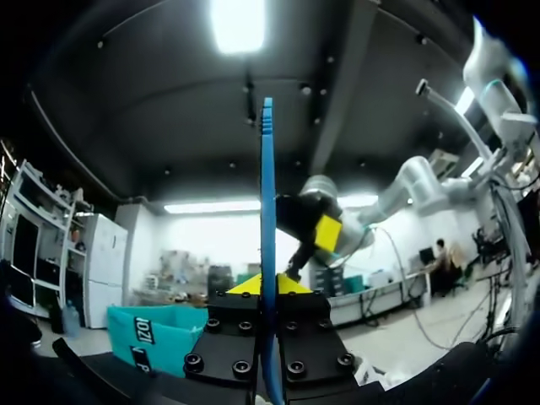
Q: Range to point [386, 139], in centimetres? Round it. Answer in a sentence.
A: Point [386, 139] appears at a camera distance of 279 centimetres.
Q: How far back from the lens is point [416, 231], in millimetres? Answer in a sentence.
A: Looking through the camera, point [416, 231] is about 3200 millimetres away.
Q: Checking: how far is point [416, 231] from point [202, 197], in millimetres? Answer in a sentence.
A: The distance separating point [416, 231] and point [202, 197] is roughly 4915 millimetres.
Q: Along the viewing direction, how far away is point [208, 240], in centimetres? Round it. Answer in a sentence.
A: Looking through the camera, point [208, 240] is about 328 centimetres away.
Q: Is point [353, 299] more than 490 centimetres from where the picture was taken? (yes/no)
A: No.
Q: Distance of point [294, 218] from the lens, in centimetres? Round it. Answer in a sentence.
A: Looking through the camera, point [294, 218] is about 29 centimetres away.
